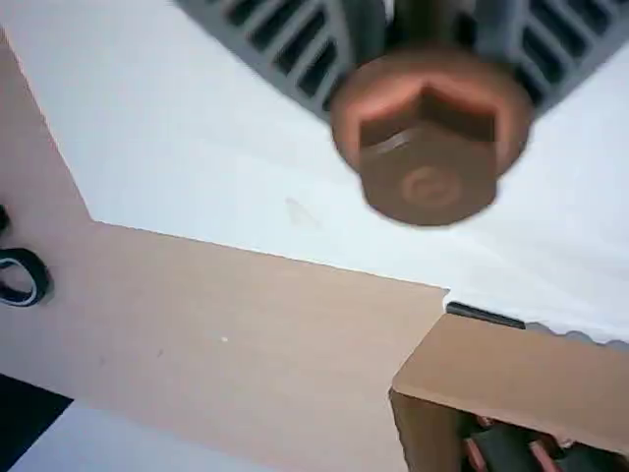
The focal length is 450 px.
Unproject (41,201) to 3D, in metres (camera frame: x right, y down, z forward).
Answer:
(-0.134, -0.015, 0.230)

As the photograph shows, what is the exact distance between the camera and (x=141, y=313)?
0.236 meters

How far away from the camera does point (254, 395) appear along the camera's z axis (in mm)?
245

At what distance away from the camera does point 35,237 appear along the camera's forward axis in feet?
0.743

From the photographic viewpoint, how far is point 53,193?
233 mm

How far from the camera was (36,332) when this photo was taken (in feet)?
0.753

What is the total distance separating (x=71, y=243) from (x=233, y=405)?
121 millimetres

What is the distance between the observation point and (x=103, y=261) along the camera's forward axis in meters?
0.234

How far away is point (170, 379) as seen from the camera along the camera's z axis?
238 millimetres

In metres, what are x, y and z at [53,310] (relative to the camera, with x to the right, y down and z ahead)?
(-0.128, 0.041, 0.230)

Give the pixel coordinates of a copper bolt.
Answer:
(428, 147)

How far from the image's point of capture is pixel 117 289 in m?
0.234
